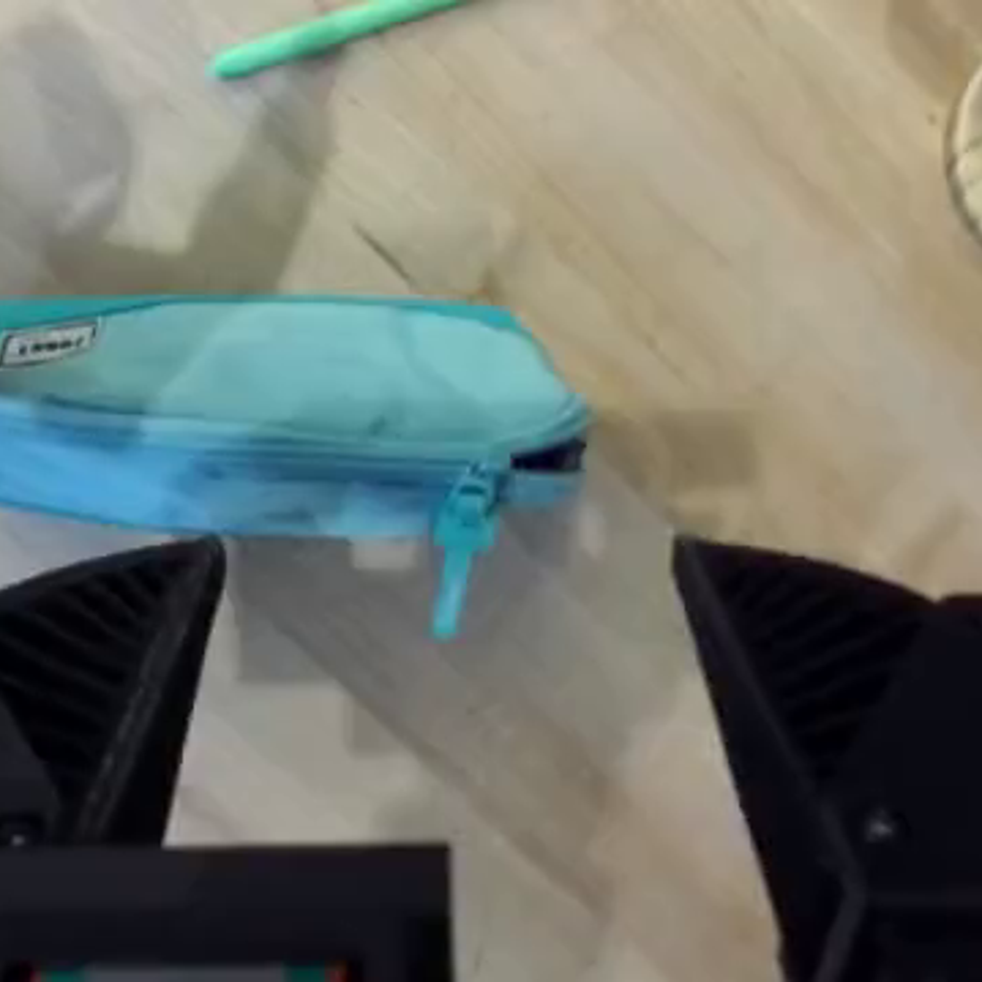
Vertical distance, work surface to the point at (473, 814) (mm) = 0
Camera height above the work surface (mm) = 389
